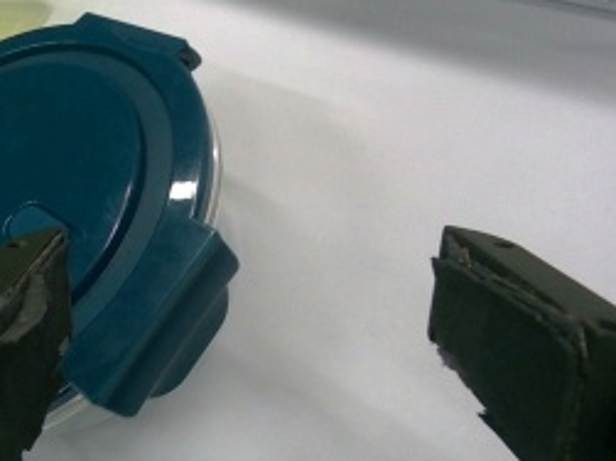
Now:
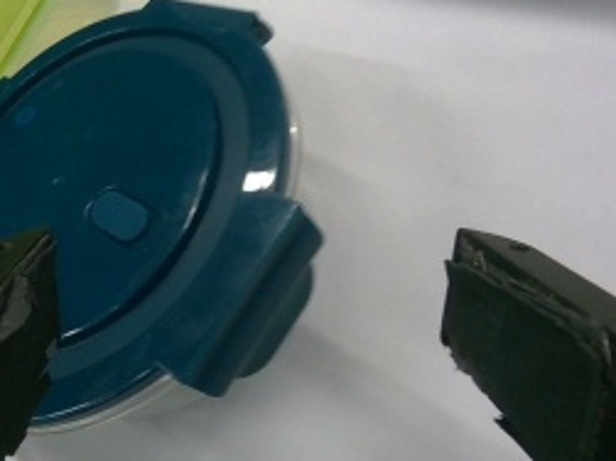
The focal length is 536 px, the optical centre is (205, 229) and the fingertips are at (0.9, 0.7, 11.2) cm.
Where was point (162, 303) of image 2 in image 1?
[79, 322]
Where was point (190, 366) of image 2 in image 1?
[103, 386]
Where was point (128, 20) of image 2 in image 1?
[59, 34]
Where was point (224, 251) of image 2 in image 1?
[142, 272]
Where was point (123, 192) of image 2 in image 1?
[44, 208]
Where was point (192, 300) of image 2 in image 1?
[110, 320]
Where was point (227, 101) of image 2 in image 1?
[152, 124]
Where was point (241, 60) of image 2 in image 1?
[169, 84]
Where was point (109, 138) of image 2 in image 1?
[32, 152]
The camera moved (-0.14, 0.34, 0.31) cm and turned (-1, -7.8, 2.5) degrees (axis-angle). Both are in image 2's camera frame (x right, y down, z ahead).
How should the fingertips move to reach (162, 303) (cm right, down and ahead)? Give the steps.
Same point in image 1: (79, 322)
Lens distortion: small, but there's too little parallax to triangulate reliably
Depth by eye ≈ 13.1 cm
Right of the camera = (x - centre x) * depth / focal length = (162 - 205) * 13.1 / 536 = -1.1 cm
Down from the camera = (y - centre y) * depth / focal length = (303 - 229) * 13.1 / 536 = 1.8 cm
From the fingertips = (right, down, depth) - fingertips = (-1.1, 1.8, 13.1) - (0.9, 0.7, 11.2) = (-2.0, 1.1, 1.9) cm
Between the fingers? maybe
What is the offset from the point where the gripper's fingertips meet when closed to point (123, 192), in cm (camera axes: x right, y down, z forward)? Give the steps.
Same point in image 1: (44, 208)
Lens distortion: small
Without the rotation = (44, 208) rotated by (1, 7.8, -2.5) degrees = (120, 205)
Parallax in y = 205 - 192 = 13 px
Pixels from centre = 205 - 229 = -24 px
Depth = (focal length * move down - pixels from centre * move ahead) / parallax = (536 * 0.34 - (-24) * 0.31) / 13 = (182.24 - (-7.44)) / 13 = 189.68 / 13 = 14.6 cm
Right of the camera = (x - centre x) * depth / focal length = (123 - 205) * 14.6 / 536 = -2.2 cm
Down from the camera = (y - centre y) * depth / focal length = (192 - 229) * 14.6 / 536 = -1.0 cm
From the fingertips = (right, down, depth) - fingertips = (-2.2, -1.0, 14.6) - (0.9, 0.7, 11.2) = (-3.1, -1.7, 3.4) cm
Between the fingers? no
